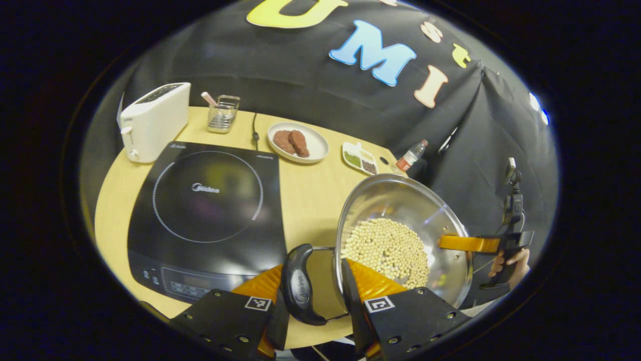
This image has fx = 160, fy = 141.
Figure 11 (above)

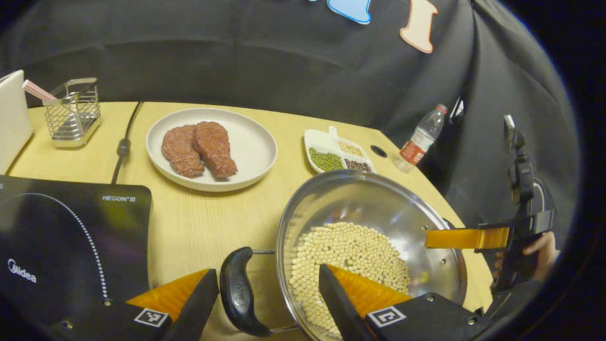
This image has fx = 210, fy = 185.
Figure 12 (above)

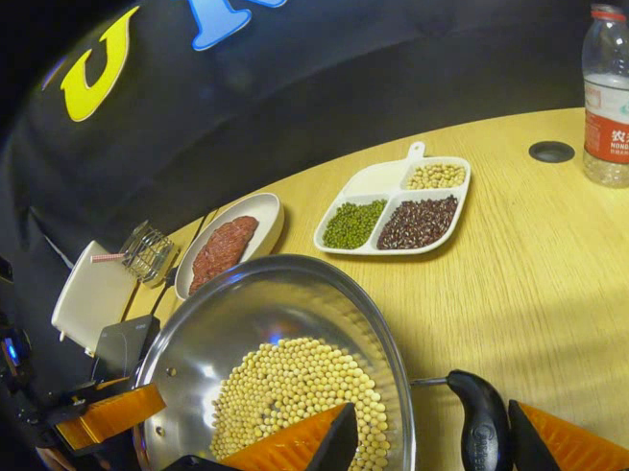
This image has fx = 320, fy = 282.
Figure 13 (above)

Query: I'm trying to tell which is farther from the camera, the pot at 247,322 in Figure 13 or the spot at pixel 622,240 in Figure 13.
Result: My answer is the pot at 247,322 in Figure 13.
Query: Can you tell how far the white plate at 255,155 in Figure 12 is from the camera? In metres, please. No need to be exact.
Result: That's 0.34 meters.
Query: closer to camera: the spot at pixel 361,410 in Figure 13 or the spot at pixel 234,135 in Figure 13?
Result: Looks like the spot at pixel 361,410 in Figure 13.
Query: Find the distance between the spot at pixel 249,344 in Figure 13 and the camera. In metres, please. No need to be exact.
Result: I'd say 0.28 meters.
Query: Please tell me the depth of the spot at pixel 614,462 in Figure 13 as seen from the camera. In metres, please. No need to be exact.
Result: Maybe 0.03 meters.
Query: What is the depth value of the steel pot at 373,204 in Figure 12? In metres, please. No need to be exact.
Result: The camera is 0.29 meters from the steel pot at 373,204 in Figure 12.
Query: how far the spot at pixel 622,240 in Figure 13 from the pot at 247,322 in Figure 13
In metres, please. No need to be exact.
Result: About 0.34 meters.
